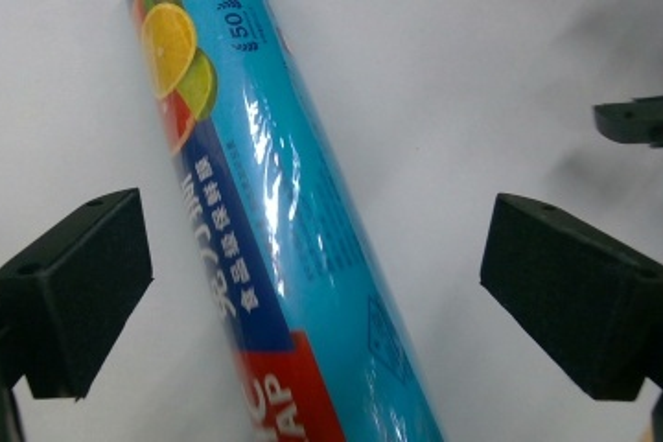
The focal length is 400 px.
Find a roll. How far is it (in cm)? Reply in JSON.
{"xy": [295, 229], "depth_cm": 11.8}
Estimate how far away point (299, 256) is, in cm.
11.6
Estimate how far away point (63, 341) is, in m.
0.066
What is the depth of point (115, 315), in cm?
8.2
